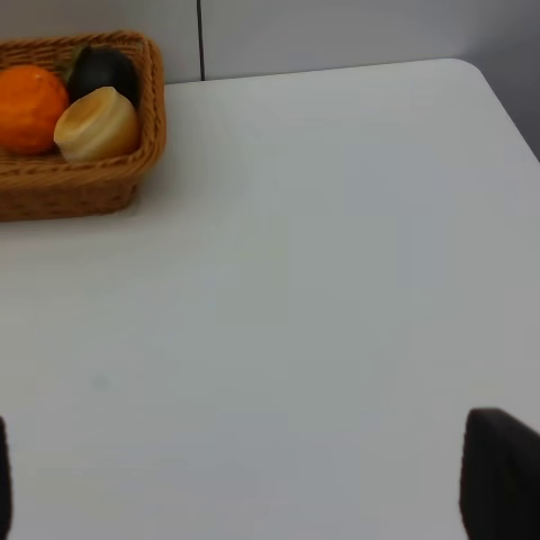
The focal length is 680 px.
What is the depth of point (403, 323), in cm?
44.9
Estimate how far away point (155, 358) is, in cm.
44.2
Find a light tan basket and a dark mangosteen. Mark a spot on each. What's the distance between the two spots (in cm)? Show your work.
Light tan basket: at (3, 191), depth ≈ 48.2 cm
Dark mangosteen: at (106, 71), depth ≈ 55.1 cm
Difference in the image plane ≈ 12.2 cm
Depth difference = 55.1 - 48.2 = 6.9 cm
Straight-line distance = √(difference in the image plane² + depth difference²) = √(12.2² + 6.9²) = 14.0 cm
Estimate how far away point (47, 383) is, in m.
0.434
